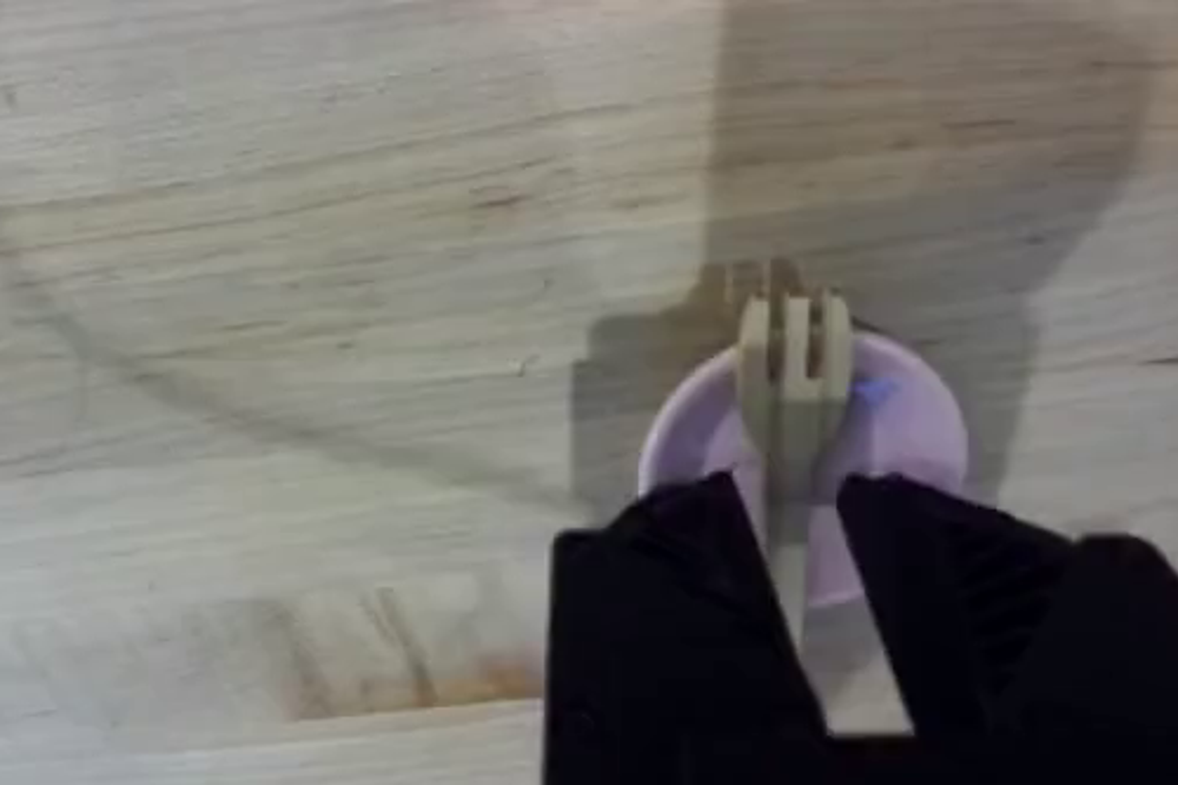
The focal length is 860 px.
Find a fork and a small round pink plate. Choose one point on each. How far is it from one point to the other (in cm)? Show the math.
Fork: pixel (797, 321), depth ~ 18.6 cm
Small round pink plate: pixel (901, 437), depth ~ 20.8 cm
Difference across the image ~ 3.9 cm
Depth difference = 20.8 - 18.6 = 2.2 cm
Straight-line distance = sqrt(difference across the image**2 + depth difference**2) = sqrt(3.9**2 + 2.2**2) = 4.5 cm
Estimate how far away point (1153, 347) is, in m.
0.206
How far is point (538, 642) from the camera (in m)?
0.246
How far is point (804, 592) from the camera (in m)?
0.218
